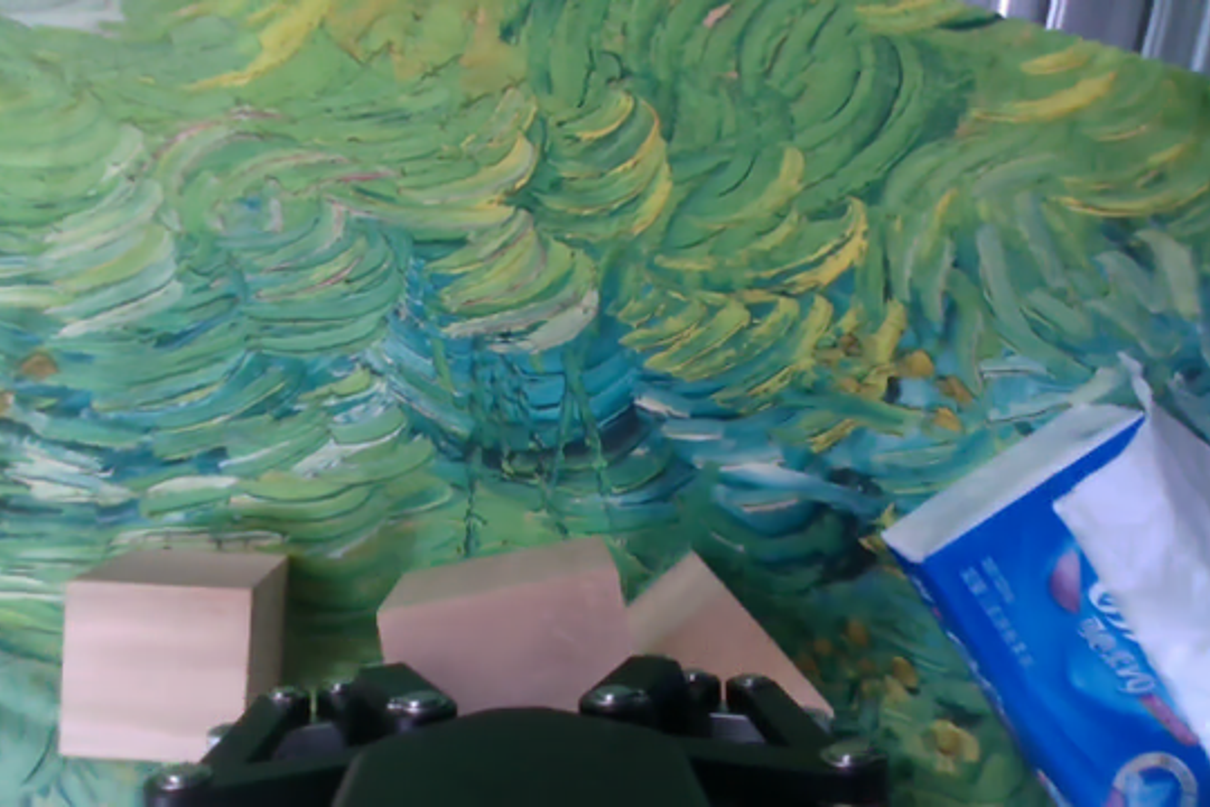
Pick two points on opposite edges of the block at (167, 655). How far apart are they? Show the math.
True span ≈ 7.2 cm
Edges: (63, 651), (280, 660)
Apparent span = √((280 − 63)² + (660 − 651)²) = 217 px
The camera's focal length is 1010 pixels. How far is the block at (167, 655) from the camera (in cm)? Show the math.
Depth = focal length × true span / apparent span = 1010 × 7.2 / 217 = 33.5 cm
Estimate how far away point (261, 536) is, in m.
0.390
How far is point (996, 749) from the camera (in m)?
0.401
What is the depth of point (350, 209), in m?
0.387
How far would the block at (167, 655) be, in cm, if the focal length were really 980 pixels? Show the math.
Depth = focal length × true span / apparent span = 980 × 7.2 / 217 = 32.5 cm
